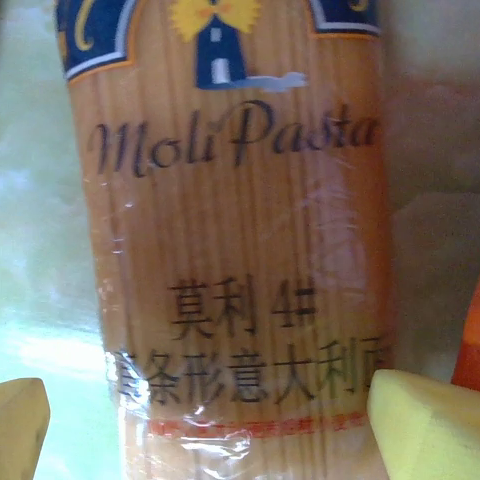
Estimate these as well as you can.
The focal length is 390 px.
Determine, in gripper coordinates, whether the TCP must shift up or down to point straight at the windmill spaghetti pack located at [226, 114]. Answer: up
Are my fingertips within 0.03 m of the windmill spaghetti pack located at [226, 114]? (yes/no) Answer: no
